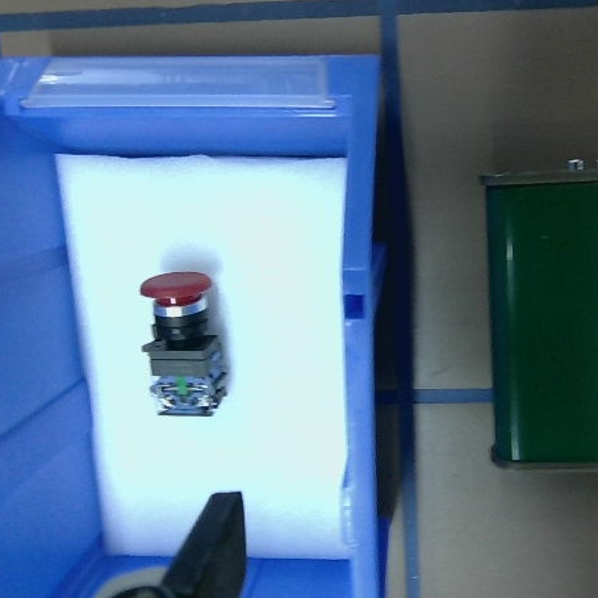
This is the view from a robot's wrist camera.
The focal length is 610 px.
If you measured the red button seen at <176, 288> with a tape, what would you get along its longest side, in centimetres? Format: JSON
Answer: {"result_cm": 3.6}
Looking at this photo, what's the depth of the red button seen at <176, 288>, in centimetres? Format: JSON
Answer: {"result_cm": 32.6}
